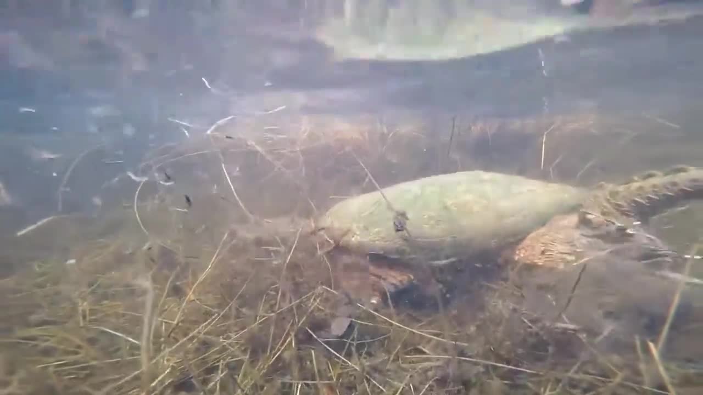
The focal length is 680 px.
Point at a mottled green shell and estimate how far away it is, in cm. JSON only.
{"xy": [447, 215], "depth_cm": 76.3}
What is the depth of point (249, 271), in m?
0.796
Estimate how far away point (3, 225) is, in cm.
85.3
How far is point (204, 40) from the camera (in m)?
0.894
